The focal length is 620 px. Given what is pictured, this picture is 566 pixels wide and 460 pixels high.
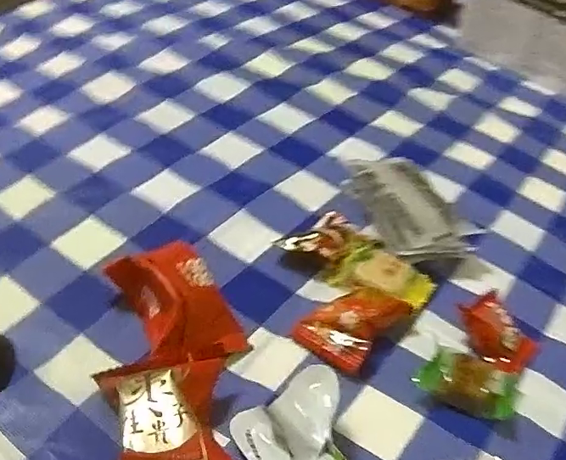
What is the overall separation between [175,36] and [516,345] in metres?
0.371

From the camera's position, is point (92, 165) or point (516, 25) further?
point (516, 25)

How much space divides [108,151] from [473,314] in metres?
0.227

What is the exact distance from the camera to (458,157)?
1.347ft

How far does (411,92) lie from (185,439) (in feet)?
1.168

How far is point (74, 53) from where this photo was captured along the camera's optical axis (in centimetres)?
46.5

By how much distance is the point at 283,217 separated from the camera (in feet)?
1.108

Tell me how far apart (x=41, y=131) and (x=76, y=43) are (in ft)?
0.441

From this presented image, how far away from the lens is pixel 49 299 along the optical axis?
273 millimetres

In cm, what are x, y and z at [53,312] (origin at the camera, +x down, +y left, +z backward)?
(3.3, 10.2, -26.8)

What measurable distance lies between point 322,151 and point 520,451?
8.84 inches

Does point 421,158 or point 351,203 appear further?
point 421,158

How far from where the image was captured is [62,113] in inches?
15.51

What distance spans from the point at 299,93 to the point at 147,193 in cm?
15.9

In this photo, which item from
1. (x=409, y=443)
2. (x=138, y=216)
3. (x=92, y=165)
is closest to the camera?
(x=409, y=443)

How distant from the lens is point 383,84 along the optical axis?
0.481 meters

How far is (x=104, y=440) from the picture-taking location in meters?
0.220

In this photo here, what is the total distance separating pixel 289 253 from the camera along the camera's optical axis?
317 millimetres

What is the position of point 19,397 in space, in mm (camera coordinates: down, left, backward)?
(62, 106, -230)

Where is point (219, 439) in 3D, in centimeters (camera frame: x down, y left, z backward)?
(7.7, 2.5, -22.8)

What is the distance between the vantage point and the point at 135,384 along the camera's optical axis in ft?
0.691

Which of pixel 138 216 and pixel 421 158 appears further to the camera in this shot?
pixel 421 158

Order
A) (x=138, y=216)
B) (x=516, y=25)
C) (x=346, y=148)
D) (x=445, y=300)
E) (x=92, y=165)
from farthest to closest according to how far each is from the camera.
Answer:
(x=516, y=25) > (x=346, y=148) > (x=92, y=165) > (x=138, y=216) > (x=445, y=300)
